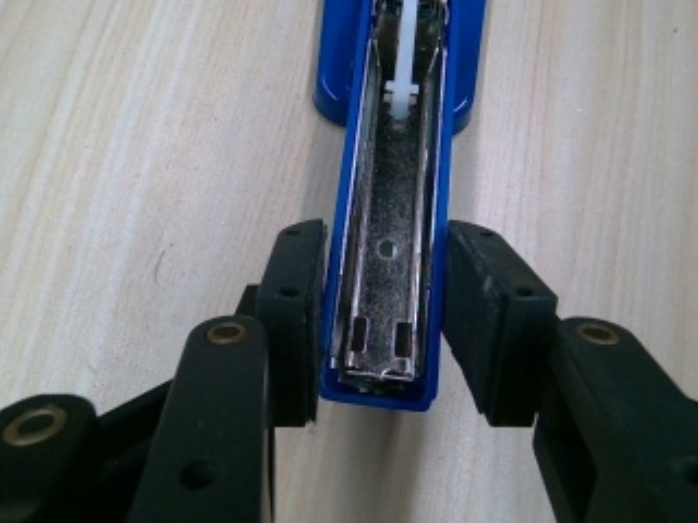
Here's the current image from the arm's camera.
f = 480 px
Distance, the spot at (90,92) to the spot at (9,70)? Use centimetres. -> Around 2.8 centimetres
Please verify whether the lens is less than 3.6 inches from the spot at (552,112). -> No
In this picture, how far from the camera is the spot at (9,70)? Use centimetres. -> Around 15.1 centimetres
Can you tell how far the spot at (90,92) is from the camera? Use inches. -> Around 5.9 inches
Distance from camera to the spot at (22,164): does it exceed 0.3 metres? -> No
